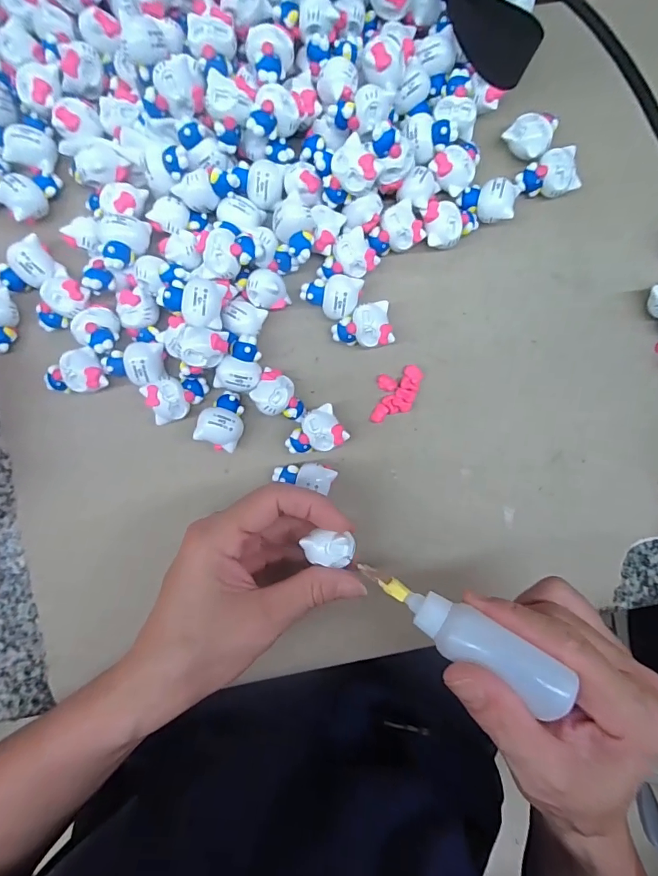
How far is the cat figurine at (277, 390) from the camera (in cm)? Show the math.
Endpoints: (256, 384), (304, 413)
True size ≈ 3.3 cm
Apparent size = √((304 − 256)² + (413 − 384)²) = 56 px
Focal length ≈ 440 px
Distance = focal length × true size / apparent size = 440 × 3.3 / 56 = 25.9 cm
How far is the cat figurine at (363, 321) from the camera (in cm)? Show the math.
Endpoints: (331, 328), (392, 328)
True size ≈ 3.7 cm
Apparent size = 392 − 331 = 61 px
Distance = focal length × true size / apparent size = 440 × 3.7 / 61 = 26.7 cm
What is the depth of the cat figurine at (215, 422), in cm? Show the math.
Endpoints: (237, 394), (214, 448)
True size ≈ 3.5 cm
Apparent size = √((237 − 214)² + (448 − 394)²) = 59 px
Distance = focal length × true size / apparent size = 440 × 3.5 / 59 = 26.1 cm
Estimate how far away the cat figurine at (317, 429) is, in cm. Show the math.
Endpoints: (288, 451), (338, 420)
True size ≈ 3.5 cm
Apparent size = √((338 − 288)² + (451 − 420)²) = 59 px
Distance = focal length × true size / apparent size = 440 × 3.5 / 59 = 26.1 cm
